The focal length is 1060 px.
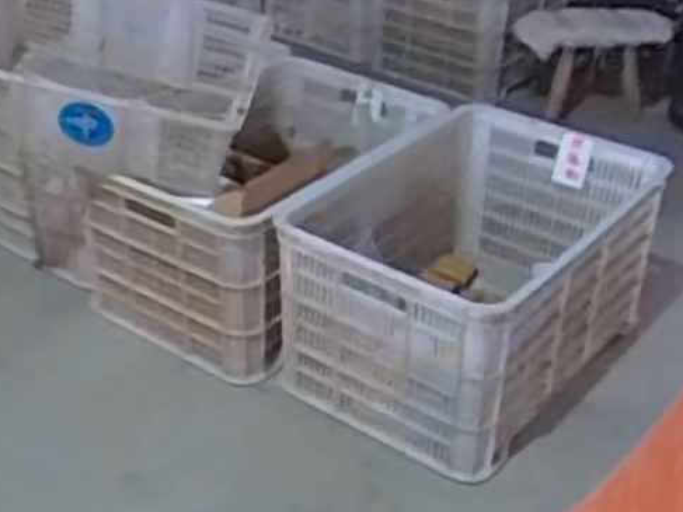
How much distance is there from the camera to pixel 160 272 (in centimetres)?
186.0

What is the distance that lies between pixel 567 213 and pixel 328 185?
0.509 meters

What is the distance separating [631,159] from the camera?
6.359ft

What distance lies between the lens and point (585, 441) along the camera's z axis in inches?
65.92

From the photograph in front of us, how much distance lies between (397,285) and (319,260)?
0.454ft

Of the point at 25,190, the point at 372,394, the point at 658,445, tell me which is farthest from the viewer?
the point at 25,190

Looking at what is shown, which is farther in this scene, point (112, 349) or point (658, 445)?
point (112, 349)

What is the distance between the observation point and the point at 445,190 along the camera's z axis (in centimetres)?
208.5

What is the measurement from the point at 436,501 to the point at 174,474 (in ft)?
1.313

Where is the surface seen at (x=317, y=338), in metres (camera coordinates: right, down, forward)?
(-0.039, 0.134, 1.726)

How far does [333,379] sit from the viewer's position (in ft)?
5.732

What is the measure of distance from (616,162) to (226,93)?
29.35 inches

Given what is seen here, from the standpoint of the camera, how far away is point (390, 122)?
2167 mm

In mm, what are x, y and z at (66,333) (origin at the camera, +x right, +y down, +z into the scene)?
(-508, 143, 1961)

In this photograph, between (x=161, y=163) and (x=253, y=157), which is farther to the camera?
(x=253, y=157)

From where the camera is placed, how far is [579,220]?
6.753ft

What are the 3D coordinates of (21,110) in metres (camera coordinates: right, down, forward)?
(-0.503, -0.229, 1.675)

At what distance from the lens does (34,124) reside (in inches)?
66.80

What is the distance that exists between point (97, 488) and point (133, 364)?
35.0 centimetres

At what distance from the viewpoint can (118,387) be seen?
71.41 inches

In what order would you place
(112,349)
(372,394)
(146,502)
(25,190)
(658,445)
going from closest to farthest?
1. (658,445)
2. (146,502)
3. (372,394)
4. (112,349)
5. (25,190)

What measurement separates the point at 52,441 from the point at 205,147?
0.533 meters

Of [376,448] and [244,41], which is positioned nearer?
[376,448]
